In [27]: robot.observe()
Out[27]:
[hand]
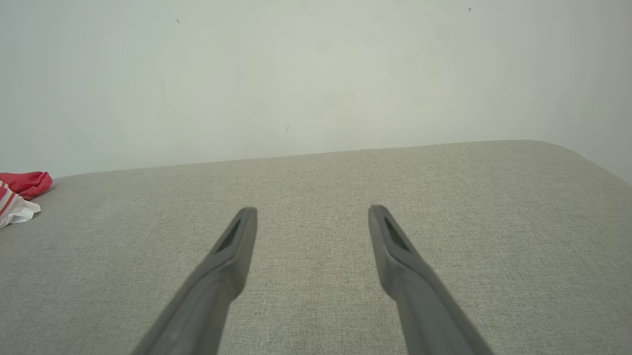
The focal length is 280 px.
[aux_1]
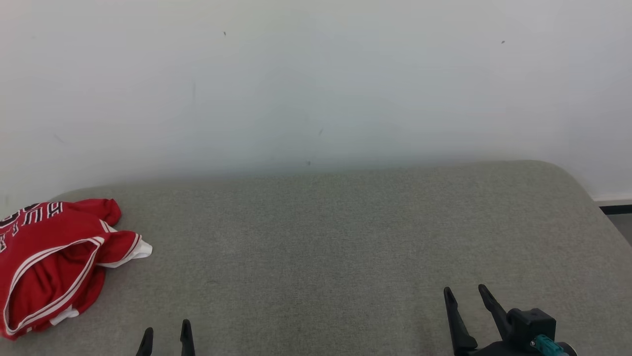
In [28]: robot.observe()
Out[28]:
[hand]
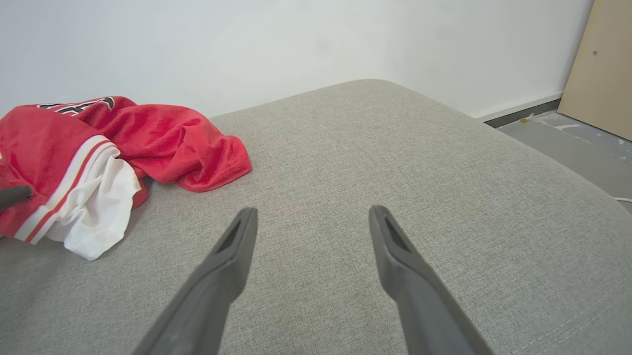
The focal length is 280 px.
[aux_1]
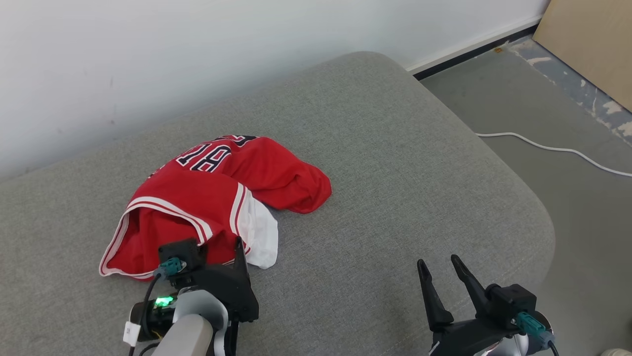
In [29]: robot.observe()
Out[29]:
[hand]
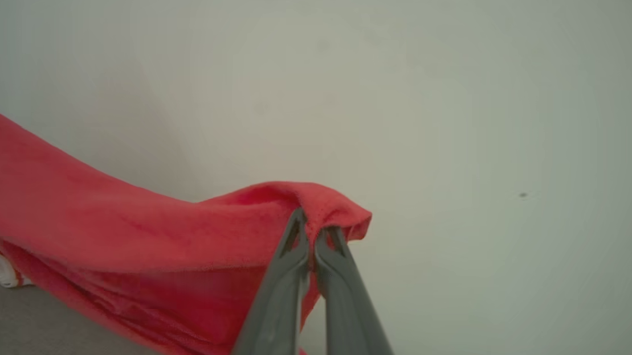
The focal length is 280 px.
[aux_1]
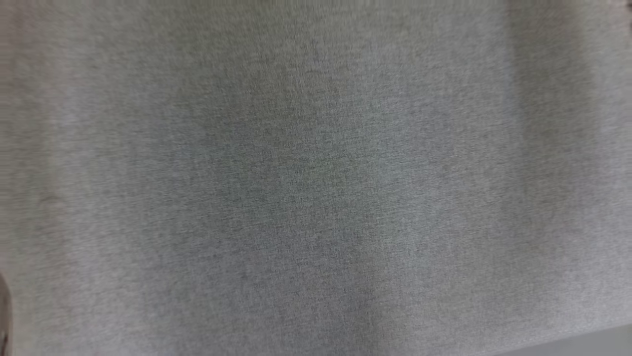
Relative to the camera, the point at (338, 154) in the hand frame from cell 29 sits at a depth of 31.6cm.
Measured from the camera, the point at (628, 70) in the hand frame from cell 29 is 24.6cm away.
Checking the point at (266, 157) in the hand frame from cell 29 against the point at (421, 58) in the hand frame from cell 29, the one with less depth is the point at (421, 58) in the hand frame from cell 29.
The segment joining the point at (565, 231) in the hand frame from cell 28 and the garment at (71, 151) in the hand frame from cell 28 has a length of 43.5cm.
